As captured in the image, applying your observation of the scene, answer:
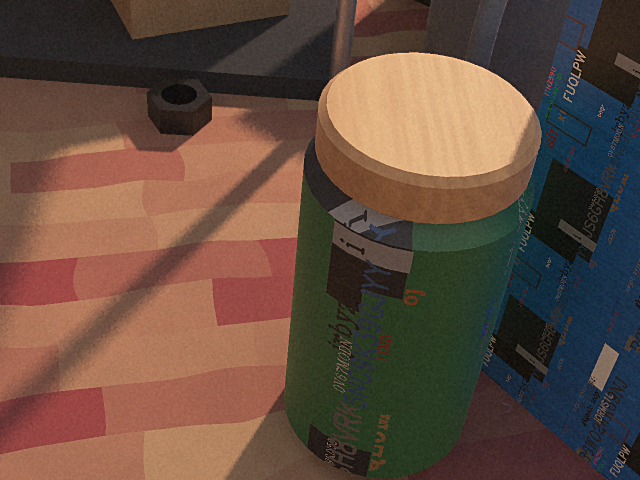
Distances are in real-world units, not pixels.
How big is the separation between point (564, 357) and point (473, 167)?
106 mm

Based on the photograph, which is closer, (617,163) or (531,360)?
(617,163)

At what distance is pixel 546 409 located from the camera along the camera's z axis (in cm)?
31.9

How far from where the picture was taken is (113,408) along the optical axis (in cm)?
31.5

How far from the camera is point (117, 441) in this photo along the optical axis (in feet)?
1.004

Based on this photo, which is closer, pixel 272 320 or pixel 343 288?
pixel 343 288

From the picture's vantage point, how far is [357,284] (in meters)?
0.242

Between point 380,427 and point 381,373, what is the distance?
25 mm

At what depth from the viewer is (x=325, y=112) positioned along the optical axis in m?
0.233

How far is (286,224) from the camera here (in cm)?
38.9

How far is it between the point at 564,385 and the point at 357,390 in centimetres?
7.9

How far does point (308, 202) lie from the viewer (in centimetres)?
24.5

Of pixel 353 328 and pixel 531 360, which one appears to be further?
pixel 531 360

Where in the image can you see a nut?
[179, 106]

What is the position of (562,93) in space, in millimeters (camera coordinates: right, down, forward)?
(67, -40, 258)

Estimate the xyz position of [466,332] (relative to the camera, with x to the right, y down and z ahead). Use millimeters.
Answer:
(40, 25, 255)

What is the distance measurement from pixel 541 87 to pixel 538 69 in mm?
11

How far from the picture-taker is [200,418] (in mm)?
315
